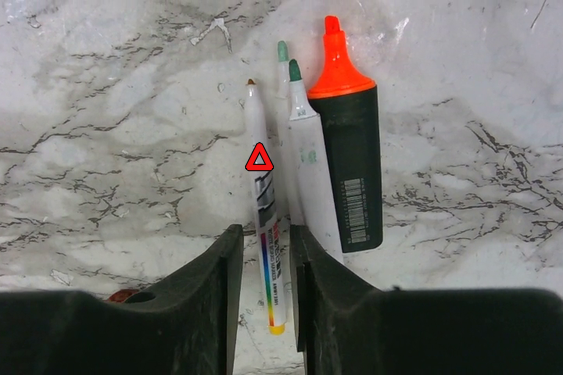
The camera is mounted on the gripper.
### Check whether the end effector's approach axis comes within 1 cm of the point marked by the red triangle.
no

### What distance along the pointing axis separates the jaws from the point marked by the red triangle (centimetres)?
1.9 cm

